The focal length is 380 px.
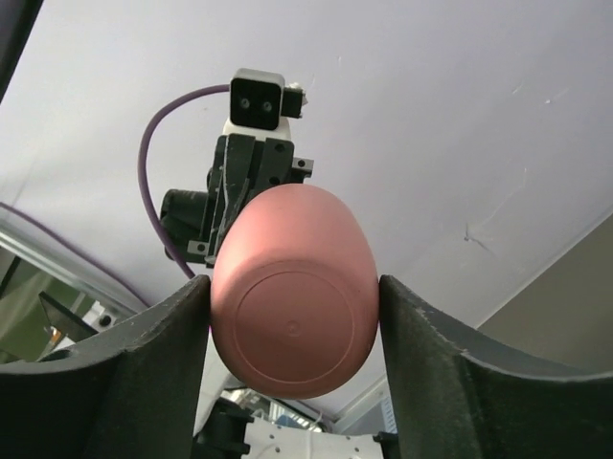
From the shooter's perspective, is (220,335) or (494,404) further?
(220,335)

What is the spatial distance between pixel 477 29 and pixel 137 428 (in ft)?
2.238

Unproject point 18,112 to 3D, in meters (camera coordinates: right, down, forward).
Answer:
(-0.501, -0.210, 0.646)

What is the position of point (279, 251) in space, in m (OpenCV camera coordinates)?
(-0.008, 0.006, 0.115)

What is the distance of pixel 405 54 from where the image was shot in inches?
23.35

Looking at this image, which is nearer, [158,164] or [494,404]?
[494,404]

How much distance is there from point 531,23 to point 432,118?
19.4cm

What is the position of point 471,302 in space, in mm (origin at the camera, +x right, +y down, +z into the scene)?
(345, 146, 779)

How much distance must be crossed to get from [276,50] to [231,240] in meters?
0.545

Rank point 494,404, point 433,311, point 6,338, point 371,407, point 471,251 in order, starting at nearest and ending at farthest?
1. point 494,404
2. point 433,311
3. point 471,251
4. point 371,407
5. point 6,338

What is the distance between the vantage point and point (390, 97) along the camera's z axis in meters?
0.621

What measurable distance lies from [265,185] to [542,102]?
1.898 ft

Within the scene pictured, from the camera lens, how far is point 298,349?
117 mm

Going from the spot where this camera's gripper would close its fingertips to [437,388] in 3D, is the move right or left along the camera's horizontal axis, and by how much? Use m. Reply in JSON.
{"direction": "right", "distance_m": 0.033}

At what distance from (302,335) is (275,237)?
3.2cm

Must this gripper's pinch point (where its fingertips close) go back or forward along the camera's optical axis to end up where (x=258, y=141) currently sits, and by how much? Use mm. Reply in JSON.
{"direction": "forward", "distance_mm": 137}

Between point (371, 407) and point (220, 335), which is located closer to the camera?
point (220, 335)

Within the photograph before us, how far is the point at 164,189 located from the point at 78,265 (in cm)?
25.6

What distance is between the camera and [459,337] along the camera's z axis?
87 millimetres

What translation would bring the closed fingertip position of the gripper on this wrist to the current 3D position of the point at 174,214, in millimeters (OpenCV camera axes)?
(-119, -37, 201)

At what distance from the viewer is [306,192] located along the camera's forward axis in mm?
157

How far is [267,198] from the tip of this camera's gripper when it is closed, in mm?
36

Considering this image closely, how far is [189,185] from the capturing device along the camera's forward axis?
685 millimetres

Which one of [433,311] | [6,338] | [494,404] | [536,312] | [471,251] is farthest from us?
[6,338]

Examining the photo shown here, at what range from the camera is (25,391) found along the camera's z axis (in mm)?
46

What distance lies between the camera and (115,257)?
0.757 m

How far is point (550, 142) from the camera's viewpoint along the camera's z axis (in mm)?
640
